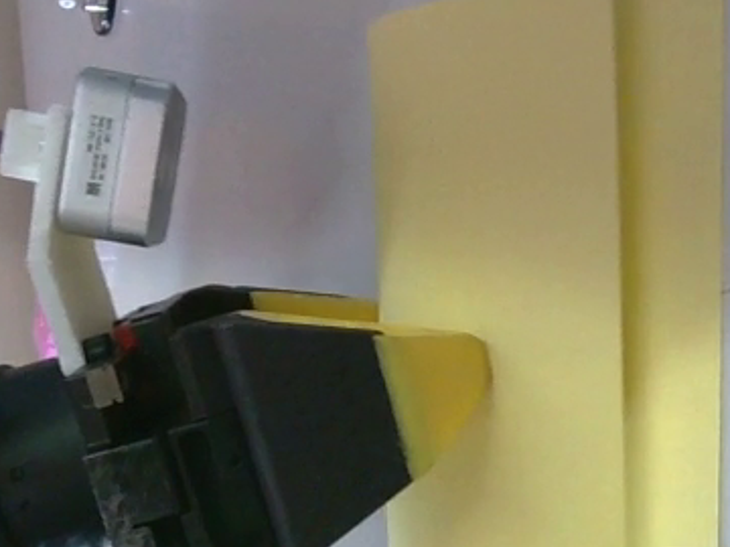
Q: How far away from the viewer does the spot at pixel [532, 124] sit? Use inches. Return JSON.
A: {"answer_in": 8}
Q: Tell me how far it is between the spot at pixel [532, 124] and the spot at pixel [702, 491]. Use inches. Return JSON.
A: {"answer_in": 4}
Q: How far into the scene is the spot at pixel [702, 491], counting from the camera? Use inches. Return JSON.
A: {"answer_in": 7}
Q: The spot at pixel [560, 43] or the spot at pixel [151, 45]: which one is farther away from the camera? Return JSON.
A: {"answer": "spot at pixel [151, 45]"}
